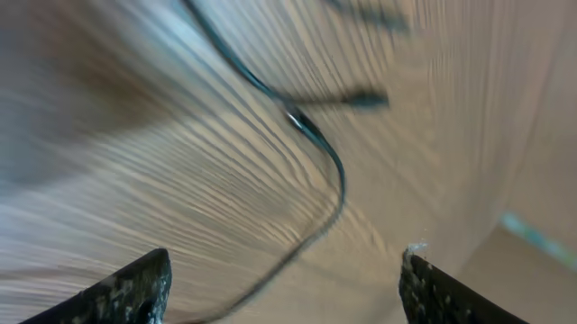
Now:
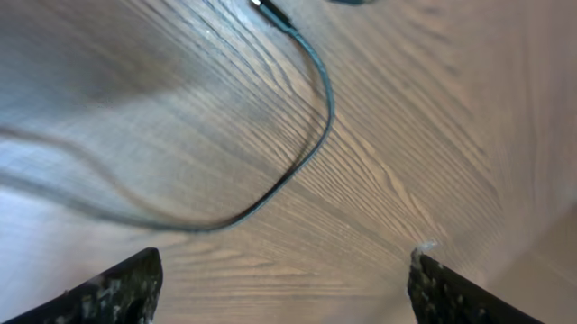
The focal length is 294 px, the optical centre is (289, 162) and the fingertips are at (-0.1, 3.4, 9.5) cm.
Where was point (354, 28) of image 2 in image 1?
[368, 126]
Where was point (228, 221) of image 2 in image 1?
[235, 303]
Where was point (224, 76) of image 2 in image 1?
[253, 183]
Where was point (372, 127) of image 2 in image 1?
[366, 198]
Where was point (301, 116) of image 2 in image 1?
[313, 203]
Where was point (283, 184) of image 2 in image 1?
[289, 261]
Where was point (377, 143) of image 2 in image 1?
[367, 210]
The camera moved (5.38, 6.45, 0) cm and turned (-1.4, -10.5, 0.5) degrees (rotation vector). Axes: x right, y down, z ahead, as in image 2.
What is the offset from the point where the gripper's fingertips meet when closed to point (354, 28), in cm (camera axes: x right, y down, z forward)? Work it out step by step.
Same point in image 1: (368, 126)
Lens distortion: small
With the camera's turn undone = (368, 126) rotated by (1.4, 10.5, -0.5) degrees = (430, 115)
Shift in y = 115 - 28 = 87 px
Pixels from centre = 115 - 162 = -47 px
Depth = (focal length × move down - pixels from centre × move ahead) / shift = (294 × 6.45 - (-47) × 0) / 87 = (1896.3 - 0) / 87 = 1896.3 / 87 = 21.8 cm
Right of the camera = (x - centre x) × depth / focal length = (354 - 289) × 21.8 / 294 = 4.8 cm
Down from the camera = (y - centre y) × depth / focal length = (28 - 162) × 21.8 / 294 = -9.9 cm
Offset = (right, down, depth) - fingertips = (4.8, -9.9, 21.8) - (-0.1, 3.4, 9.5) = (4.9, -13.3, 12.3) cm
Between the fingers? no
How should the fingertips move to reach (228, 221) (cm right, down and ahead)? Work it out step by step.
Same point in image 1: (235, 303)
Lens distortion: small
With the camera's turn undone = (235, 303) rotated by (1.4, 10.5, -0.5) degrees = (291, 292)
Shift in y = 292 - 221 = 71 px
Pixels from centre = 292 - 162 = 130 px
Depth = (focal length × move down - pixels from centre × move ahead) / shift = (294 × 6.45 - 130 × 0) / 71 = (1896.3 - 0) / 71 = 1896.3 / 71 = 26.7 cm
Right of the camera = (x - centre x) × depth / focal length = (228 - 289) × 26.7 / 294 = -5.5 cm
Down from the camera = (y - centre y) × depth / focal length = (221 - 162) × 26.7 / 294 = 5.4 cm
Offset = (right, down, depth) - fingertips = (-5.5, 5.4, 26.7) - (-0.1, 3.4, 9.5) = (-5.4, 2.0, 17.2) cm
Between the fingers? no
